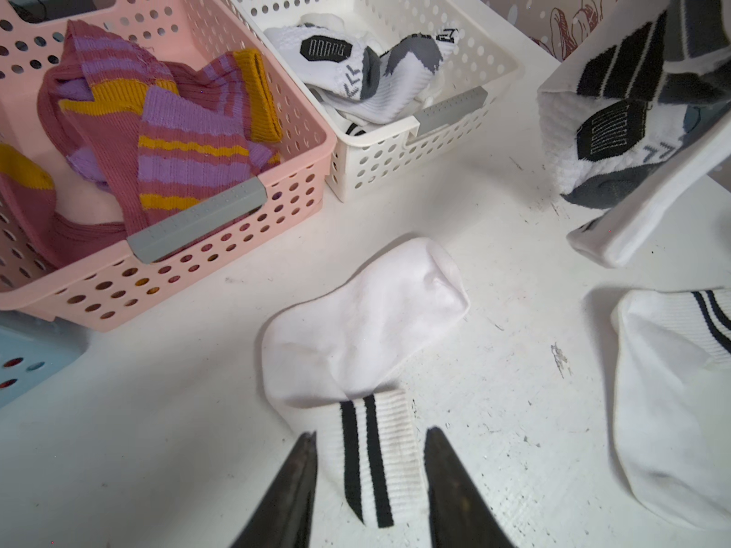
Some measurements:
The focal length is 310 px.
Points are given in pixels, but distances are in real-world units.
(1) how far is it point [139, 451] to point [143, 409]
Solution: 2.4 cm
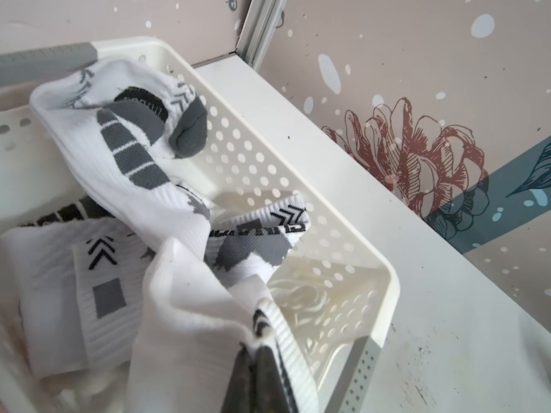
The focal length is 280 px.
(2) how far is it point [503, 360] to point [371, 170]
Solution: 30.3 cm
